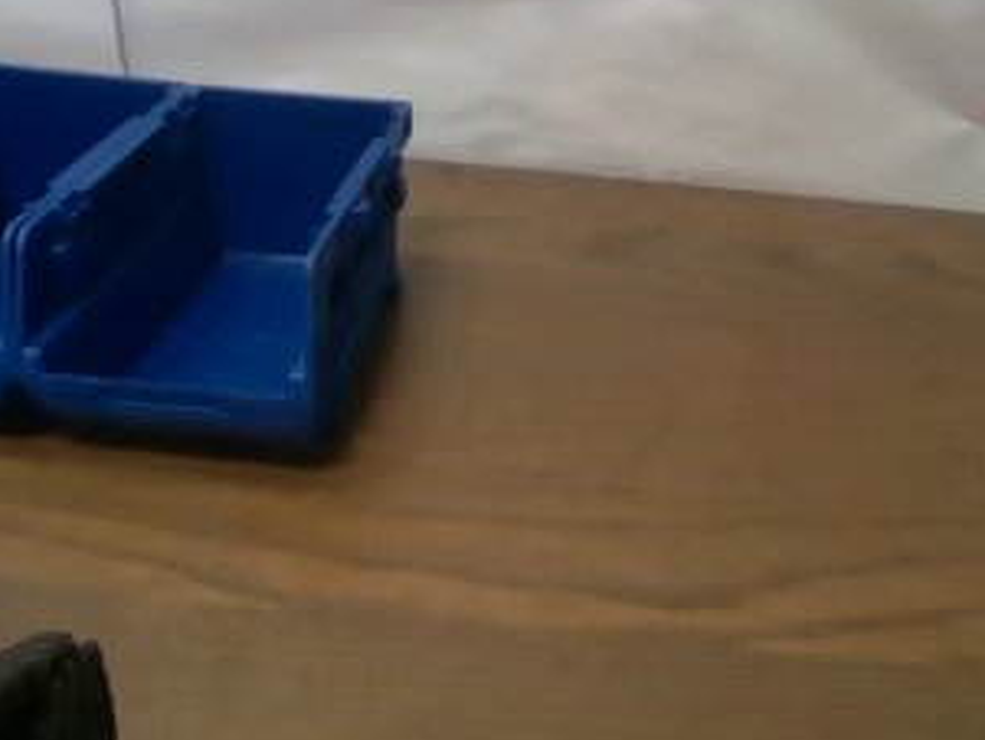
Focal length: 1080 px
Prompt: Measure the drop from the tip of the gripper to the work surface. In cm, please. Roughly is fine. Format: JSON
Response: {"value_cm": 17}

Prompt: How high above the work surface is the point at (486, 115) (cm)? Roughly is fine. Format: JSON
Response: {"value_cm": 4}

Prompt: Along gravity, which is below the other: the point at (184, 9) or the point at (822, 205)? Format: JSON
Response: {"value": "point at (822, 205)"}

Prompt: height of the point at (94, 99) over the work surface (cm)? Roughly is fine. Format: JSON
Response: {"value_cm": 7}

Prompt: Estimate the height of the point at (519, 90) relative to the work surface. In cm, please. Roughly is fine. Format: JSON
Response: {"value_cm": 6}

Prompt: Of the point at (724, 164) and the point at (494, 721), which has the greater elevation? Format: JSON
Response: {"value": "point at (724, 164)"}

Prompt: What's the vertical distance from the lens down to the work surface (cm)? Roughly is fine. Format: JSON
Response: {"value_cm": 25}

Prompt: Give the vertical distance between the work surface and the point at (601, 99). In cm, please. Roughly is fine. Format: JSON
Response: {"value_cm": 6}

